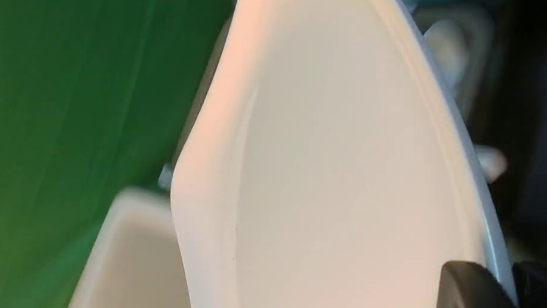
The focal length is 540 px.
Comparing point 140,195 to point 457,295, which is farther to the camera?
point 140,195

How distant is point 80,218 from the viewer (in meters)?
0.52

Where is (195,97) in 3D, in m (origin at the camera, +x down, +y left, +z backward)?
(-0.061, 0.086, -0.594)

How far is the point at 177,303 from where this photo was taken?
0.56m

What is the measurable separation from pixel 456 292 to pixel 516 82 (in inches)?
15.39

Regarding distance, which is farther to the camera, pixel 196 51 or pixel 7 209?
pixel 196 51

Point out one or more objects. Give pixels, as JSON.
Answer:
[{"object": "large white square plate", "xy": [340, 183]}]

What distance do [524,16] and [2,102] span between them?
445mm

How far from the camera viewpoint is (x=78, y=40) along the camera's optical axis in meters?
0.49

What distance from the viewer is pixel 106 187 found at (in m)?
0.54

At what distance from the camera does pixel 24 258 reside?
49.2cm

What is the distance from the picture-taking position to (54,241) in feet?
1.67

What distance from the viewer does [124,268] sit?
51.5 cm

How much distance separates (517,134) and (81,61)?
0.38 metres

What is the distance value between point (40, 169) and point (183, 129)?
0.511ft

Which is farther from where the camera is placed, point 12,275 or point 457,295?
point 12,275

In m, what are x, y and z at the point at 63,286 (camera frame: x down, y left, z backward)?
(0.128, 0.203, -0.523)

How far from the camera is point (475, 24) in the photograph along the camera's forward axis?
15.69 inches
